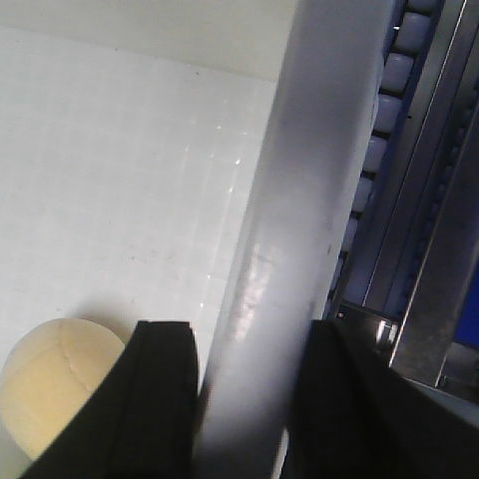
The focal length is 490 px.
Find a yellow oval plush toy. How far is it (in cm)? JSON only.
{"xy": [60, 384], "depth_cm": 25.1}
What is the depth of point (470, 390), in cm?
37.8
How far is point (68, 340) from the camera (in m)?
0.28
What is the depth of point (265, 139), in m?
0.09
